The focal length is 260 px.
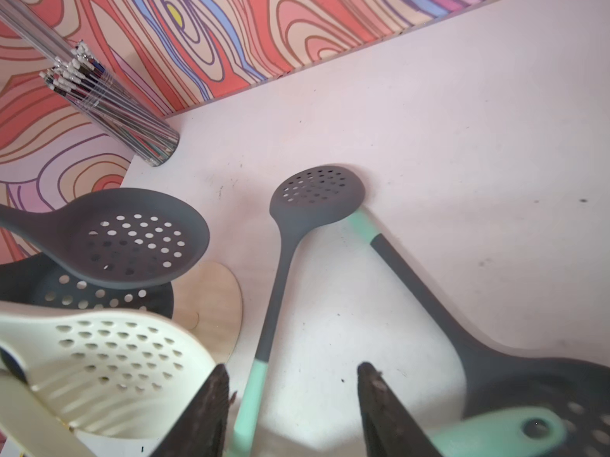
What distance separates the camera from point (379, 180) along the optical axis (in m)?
0.30

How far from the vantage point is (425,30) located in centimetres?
35.3

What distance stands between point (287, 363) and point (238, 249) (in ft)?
0.48

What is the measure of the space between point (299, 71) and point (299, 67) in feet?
0.10

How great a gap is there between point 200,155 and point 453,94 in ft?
1.29

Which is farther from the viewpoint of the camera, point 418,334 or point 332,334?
point 332,334

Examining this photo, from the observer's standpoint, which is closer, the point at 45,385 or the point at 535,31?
the point at 45,385

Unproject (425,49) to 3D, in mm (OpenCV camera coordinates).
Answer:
(154, -213, 341)

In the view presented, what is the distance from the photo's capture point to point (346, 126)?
0.35 m

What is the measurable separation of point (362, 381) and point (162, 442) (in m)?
0.06

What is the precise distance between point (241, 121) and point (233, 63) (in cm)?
12.0

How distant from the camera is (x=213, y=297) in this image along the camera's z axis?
0.32 metres

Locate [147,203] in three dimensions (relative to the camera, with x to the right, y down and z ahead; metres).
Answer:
(-0.142, -0.021, 0.227)

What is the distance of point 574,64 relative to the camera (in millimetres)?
259

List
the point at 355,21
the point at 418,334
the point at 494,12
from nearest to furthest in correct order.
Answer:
the point at 418,334 → the point at 494,12 → the point at 355,21

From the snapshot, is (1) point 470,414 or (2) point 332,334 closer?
(1) point 470,414

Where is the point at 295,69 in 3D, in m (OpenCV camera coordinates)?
(-0.019, -0.268, 0.469)

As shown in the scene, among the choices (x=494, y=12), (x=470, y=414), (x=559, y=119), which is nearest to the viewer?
(x=470, y=414)

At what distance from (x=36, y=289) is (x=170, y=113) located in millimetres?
558

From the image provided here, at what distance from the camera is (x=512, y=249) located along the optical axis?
0.22m

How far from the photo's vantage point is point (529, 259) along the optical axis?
0.699 feet

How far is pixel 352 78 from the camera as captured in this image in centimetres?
37.8

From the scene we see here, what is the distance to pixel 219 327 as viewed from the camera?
0.30 meters
